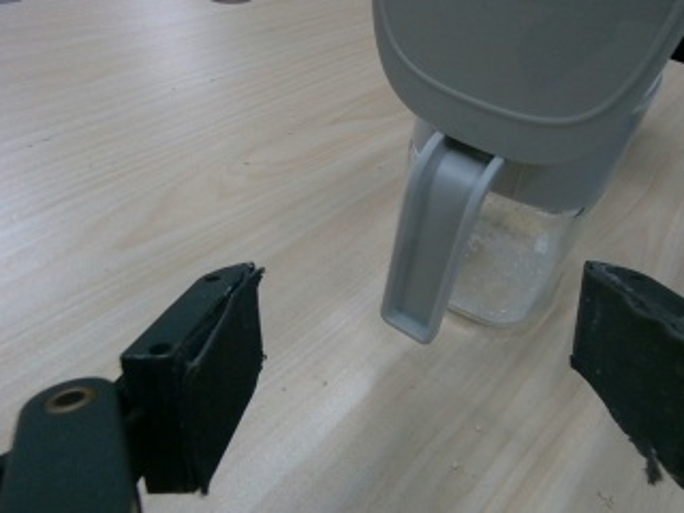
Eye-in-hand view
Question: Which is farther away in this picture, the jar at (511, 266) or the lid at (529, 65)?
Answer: Seen from the camera, of the jar at (511, 266) and the lid at (529, 65) the further one is the jar.

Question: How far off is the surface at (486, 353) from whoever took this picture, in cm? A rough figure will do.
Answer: Looking through the camera, the surface at (486, 353) is about 19 centimetres away.

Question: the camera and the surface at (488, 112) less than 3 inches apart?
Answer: No

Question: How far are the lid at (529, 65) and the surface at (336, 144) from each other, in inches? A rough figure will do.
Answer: As the crow flies, the lid at (529, 65) to the surface at (336, 144) is 8 inches.

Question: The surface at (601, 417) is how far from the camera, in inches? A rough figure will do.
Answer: The distance from the camera to the surface at (601, 417) is 7 inches.

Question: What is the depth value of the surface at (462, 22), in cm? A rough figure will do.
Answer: Along the camera's viewing axis, the surface at (462, 22) is 11 centimetres out.

